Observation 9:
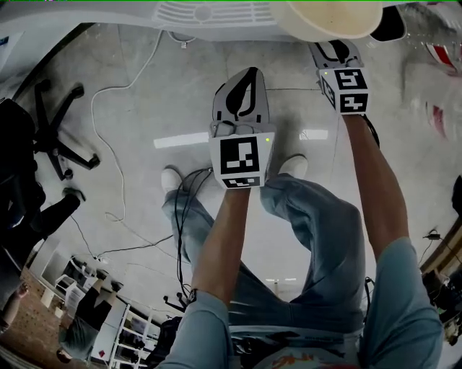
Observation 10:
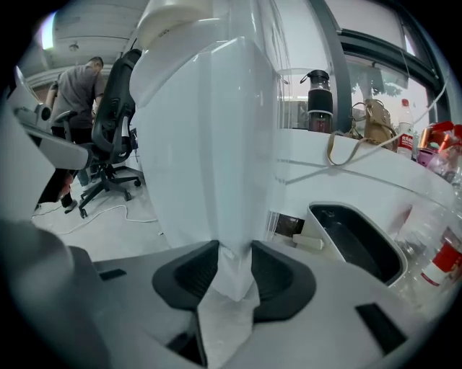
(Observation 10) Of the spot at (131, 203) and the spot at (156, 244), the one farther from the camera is the spot at (131, 203).
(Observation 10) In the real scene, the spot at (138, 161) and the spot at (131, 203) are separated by 80.8 cm, point to point.
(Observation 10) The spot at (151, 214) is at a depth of 52.1 cm.
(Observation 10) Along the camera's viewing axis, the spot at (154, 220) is 47.0 cm out.
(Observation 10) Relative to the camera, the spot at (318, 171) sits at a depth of 26.7 cm.
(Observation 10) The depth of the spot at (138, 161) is 112.7 cm.
